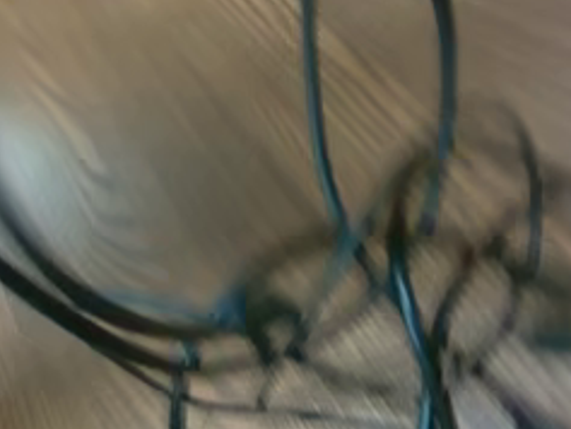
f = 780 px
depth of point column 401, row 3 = 437 millimetres
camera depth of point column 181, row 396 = 438 millimetres
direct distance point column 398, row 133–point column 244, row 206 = 93 millimetres
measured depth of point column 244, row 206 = 452 millimetres
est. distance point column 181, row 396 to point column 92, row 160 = 182 millimetres
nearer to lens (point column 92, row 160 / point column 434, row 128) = Point column 434, row 128
